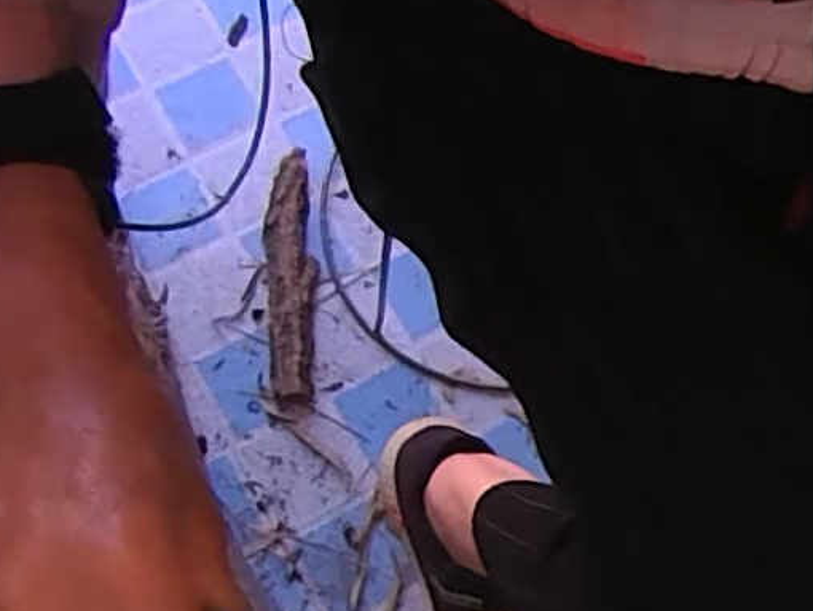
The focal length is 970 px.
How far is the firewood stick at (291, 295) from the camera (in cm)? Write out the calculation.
Endpoints: (287, 154), (296, 408)
True span ≈ 19.1 cm
Span in the image = √((296 − 287)² + (408 − 154)²) = 254 px
Depth = focal length × true span ÷ span in the image = 970 × 19.1 ÷ 254 = 72.9 cm
